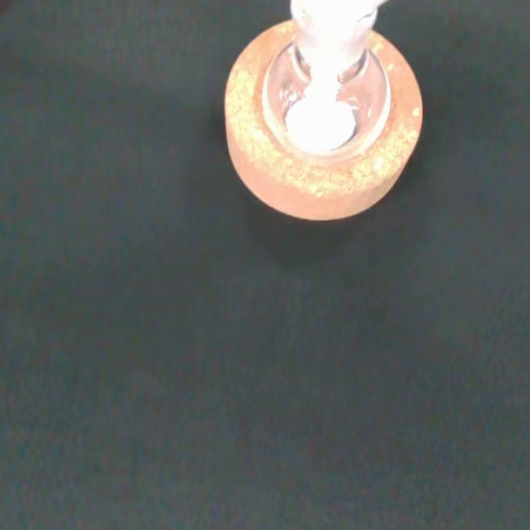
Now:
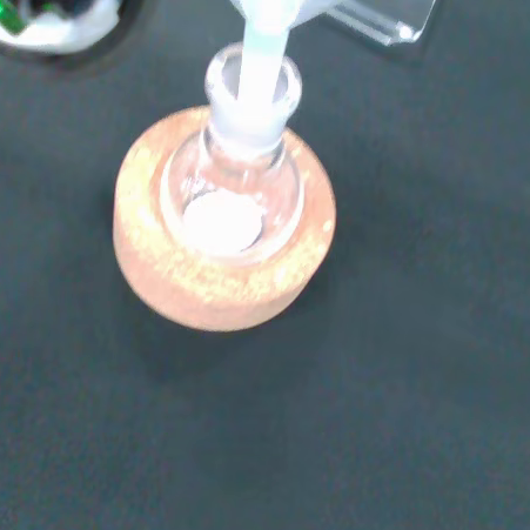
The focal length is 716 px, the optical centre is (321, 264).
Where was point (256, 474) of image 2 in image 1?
[383, 336]
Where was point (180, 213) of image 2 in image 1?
[282, 122]
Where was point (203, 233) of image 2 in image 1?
[306, 136]
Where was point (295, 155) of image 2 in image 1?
[377, 50]
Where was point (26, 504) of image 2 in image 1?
[203, 379]
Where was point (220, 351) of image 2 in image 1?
[336, 238]
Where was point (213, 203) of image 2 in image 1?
[310, 108]
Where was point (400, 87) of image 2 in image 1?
out of view
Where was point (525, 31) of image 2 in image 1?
out of view
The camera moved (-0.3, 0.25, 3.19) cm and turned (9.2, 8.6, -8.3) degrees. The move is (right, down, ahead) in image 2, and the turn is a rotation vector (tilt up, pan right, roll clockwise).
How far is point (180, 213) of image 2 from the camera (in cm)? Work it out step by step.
In image 1: (282, 122)
Lens distortion: small
With the camera's turn undone = (282, 122) rotated by (-9.2, -8.6, 8.3) degrees = (187, 225)
Disparity in y = 225 - 213 = 12 px
Pixels from centre = 225 - 264 = -39 px
Depth = (focal length * move down - pixels from centre * move ahead) / disparity = (716 * 0.25 - (-39) * 3.19) / 12 = (179 - (-124.41)) / 12 = 303.41 / 12 = 25.3 cm
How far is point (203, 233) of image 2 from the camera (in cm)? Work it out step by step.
In image 1: (306, 136)
Lens distortion: small
With the camera's turn undone = (306, 136) rotated by (-9.2, -8.6, 8.3) degrees = (209, 243)
Disparity in y = 243 - 233 = 10 px
Pixels from centre = 243 - 264 = -21 px
Depth = (focal length * move down - pixels from centre * move ahead) / disparity = (716 * 0.25 - (-21) * 3.19) / 10 = (179 - (-66.99)) / 10 = 245.99 / 10 = 24.6 cm
